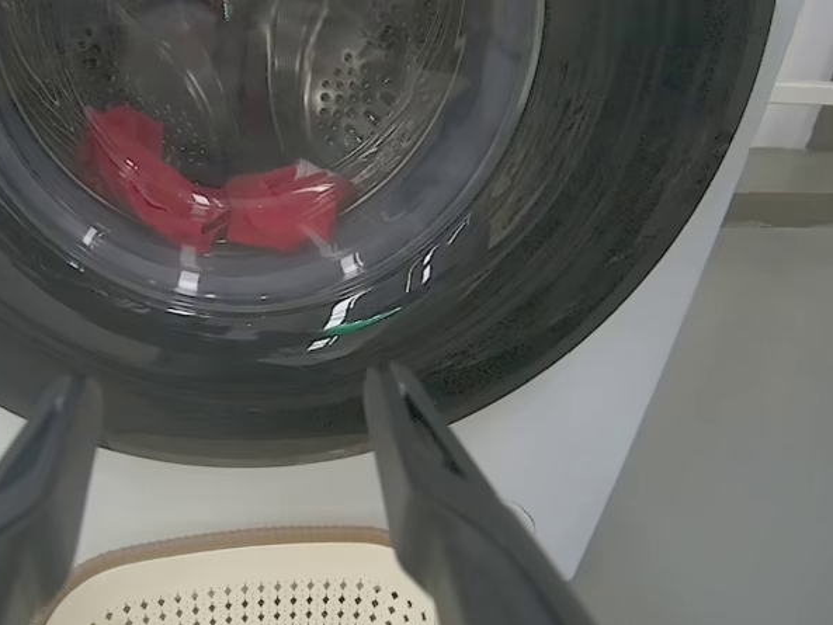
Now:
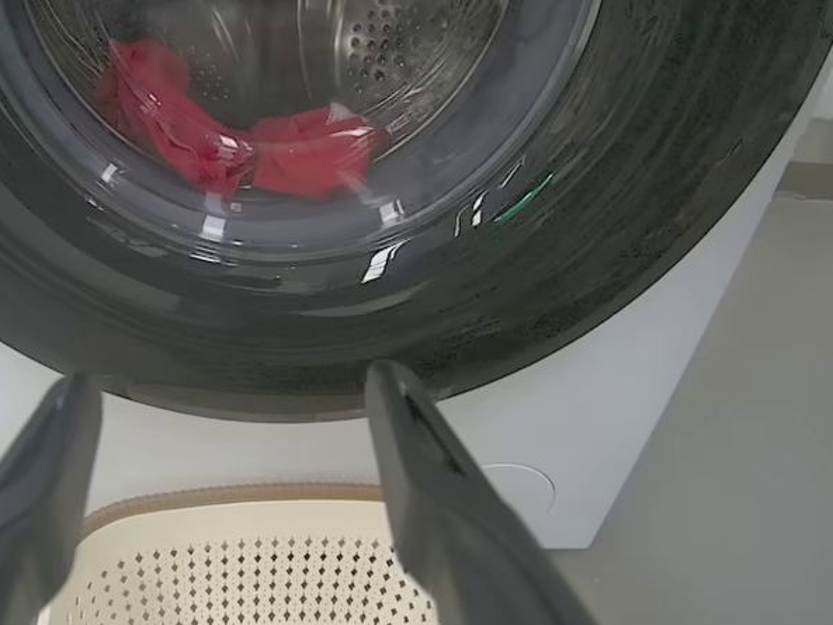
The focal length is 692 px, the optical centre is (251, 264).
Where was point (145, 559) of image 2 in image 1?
[133, 610]
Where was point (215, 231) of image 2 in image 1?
[190, 285]
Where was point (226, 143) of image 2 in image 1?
[199, 201]
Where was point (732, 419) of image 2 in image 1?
[708, 447]
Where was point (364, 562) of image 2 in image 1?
[350, 604]
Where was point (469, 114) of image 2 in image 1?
[426, 167]
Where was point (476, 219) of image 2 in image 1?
[427, 273]
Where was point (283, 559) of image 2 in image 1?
[270, 604]
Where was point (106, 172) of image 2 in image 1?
[86, 235]
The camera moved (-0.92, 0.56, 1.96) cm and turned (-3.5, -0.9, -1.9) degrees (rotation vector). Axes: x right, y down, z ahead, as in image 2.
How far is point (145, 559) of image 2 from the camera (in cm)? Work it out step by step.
Same point in image 1: (133, 610)
Lens distortion: small
Corrected for the turn = (133, 610) rotated by (3.5, 0.9, 1.9) degrees = (137, 554)
Disparity in x = 137 - 145 = -8 px, too small to triangulate
Depth ~ 47.9 cm
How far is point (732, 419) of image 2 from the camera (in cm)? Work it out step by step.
Same point in image 1: (708, 447)
Lens distortion: too large to triangulate
Depth ~ 72.5 cm
